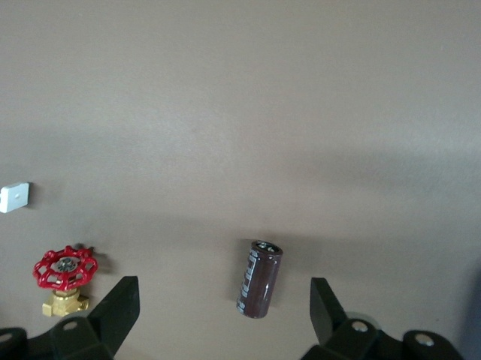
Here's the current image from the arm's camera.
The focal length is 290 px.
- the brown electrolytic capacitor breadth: 2.7 cm.
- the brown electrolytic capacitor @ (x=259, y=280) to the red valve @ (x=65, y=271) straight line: 17.6 cm.
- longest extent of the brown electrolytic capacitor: 6.7 cm.
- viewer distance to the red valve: 26.2 cm.
